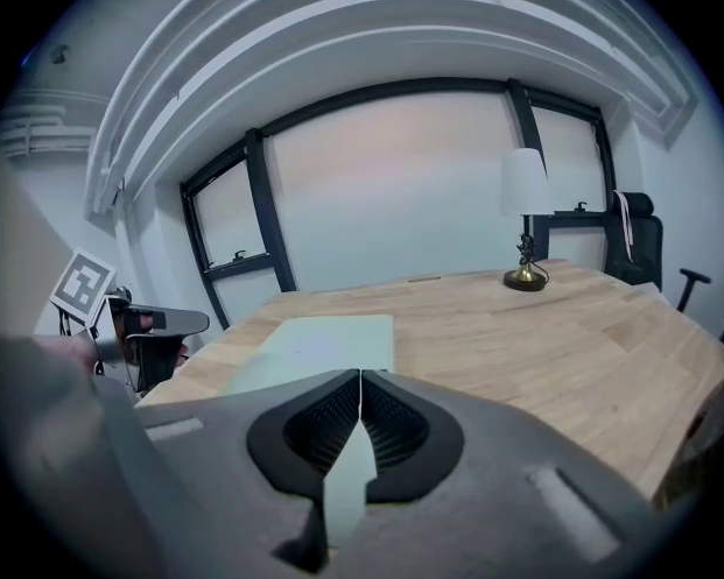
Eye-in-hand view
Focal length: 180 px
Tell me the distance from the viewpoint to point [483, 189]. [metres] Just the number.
0.76
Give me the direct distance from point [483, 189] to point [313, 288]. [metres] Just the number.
1.19
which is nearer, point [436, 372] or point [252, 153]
point [436, 372]
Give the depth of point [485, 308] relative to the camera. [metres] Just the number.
0.36
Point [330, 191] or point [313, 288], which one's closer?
point [330, 191]
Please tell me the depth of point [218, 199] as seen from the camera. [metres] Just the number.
1.05
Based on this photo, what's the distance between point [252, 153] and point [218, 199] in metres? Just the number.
0.51
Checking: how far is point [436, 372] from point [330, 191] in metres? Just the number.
1.01
